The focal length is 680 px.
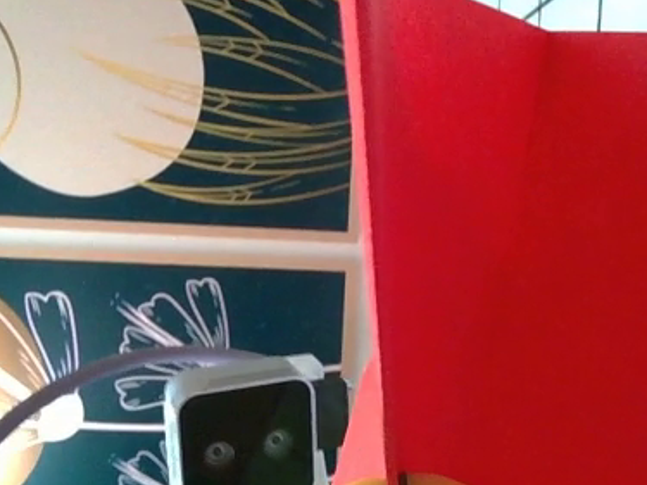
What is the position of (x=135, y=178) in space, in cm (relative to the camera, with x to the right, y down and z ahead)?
(-19.8, -6.7, 74.5)

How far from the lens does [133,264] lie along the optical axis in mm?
748

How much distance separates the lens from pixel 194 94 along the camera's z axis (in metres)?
0.746

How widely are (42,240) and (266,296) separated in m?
0.241

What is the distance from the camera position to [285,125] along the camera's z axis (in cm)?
74.9

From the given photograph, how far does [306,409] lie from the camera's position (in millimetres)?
216

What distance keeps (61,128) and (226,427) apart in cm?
61.0

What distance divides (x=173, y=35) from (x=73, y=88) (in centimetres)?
11.8

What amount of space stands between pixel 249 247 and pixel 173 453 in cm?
54.5

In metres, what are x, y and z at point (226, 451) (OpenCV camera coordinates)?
(-0.029, 0.064, 0.210)

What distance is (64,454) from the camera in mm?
748

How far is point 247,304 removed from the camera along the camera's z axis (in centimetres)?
75.3

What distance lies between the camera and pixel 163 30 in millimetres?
742

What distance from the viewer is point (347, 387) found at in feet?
0.742

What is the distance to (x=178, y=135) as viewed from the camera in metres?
0.746

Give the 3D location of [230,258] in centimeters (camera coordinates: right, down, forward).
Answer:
(-9.9, 1.7, 75.1)

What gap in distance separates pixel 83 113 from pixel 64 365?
0.267 metres

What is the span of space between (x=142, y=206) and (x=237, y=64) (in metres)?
0.182
